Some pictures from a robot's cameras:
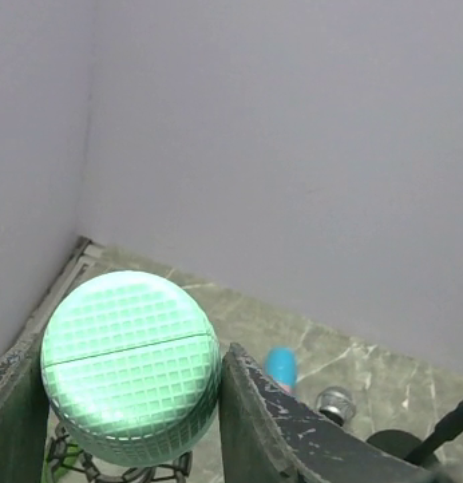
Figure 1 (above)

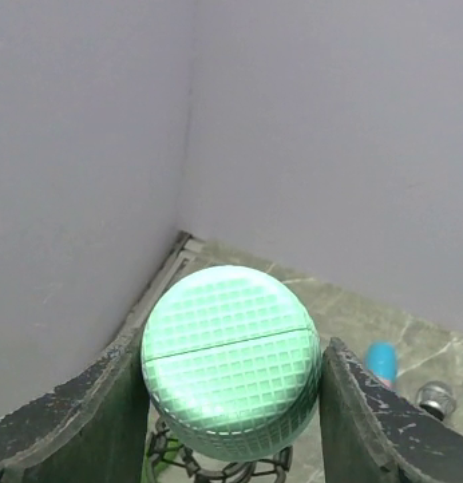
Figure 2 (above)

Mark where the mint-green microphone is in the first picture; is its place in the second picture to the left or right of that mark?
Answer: right
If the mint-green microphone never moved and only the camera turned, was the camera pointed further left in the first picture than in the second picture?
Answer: no
